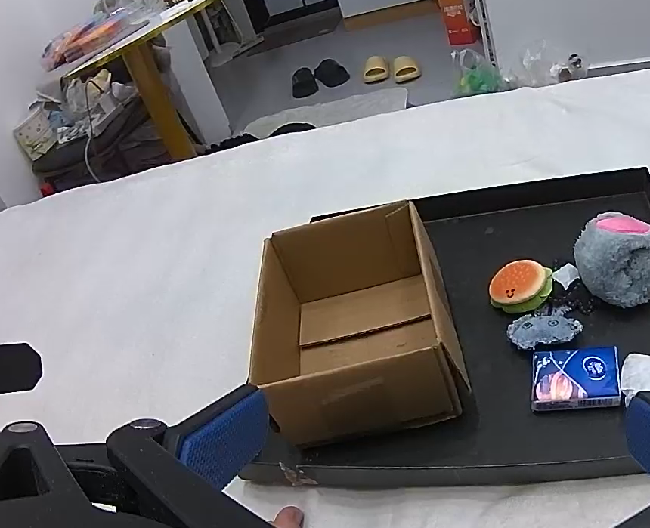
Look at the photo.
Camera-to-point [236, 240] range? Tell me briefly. 0.805 m or so.
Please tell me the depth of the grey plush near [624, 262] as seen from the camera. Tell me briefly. I'd estimate 0.433 m.
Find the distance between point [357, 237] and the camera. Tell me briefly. 0.566 m or so.
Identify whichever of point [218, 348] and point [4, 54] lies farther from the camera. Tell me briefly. Point [4, 54] is the farther one.
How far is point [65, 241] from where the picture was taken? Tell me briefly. Its depth is about 1.046 m.
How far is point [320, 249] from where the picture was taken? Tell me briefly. Looks like 0.589 m.
